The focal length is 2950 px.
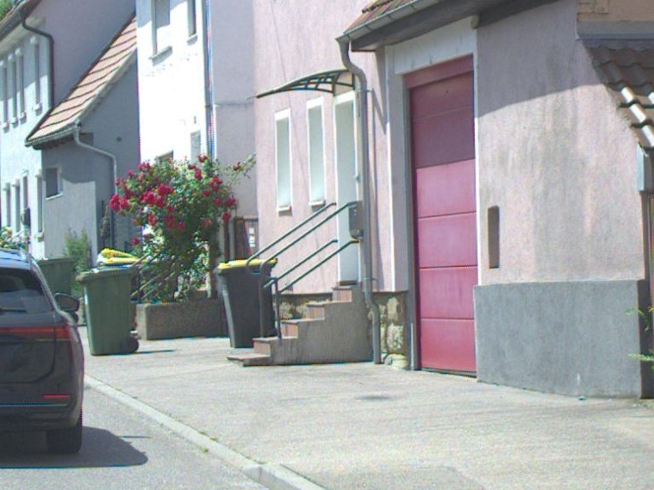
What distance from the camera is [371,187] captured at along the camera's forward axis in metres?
32.7

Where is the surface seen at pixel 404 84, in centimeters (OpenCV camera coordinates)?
(80, -166, 3071)

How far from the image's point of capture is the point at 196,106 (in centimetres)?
4425

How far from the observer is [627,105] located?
23.5m

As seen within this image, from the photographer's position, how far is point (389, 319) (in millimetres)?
31553

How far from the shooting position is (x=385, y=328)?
3156 cm

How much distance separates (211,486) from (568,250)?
7.97 metres

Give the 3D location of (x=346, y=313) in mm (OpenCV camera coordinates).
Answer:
(215, 725, 31870)

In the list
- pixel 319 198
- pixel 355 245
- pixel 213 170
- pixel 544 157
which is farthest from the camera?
pixel 213 170

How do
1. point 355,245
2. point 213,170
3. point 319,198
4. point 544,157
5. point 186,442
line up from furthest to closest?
point 213,170
point 319,198
point 355,245
point 544,157
point 186,442

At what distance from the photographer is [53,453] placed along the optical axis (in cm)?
2085

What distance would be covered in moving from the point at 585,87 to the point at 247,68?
16.0 m

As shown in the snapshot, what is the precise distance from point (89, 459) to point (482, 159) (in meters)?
9.23

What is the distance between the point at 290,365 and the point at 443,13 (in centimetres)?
536

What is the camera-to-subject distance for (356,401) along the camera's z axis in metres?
25.6

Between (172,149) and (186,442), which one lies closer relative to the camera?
(186,442)

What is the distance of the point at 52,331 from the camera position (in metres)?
19.4

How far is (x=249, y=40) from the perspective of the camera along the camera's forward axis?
132ft

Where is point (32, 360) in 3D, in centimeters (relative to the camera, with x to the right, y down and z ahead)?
(-194, 75, 1938)

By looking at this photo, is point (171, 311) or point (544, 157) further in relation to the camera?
point (171, 311)

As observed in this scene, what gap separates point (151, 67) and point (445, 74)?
23490mm

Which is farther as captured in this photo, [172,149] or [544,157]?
[172,149]

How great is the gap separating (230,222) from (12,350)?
2045 cm
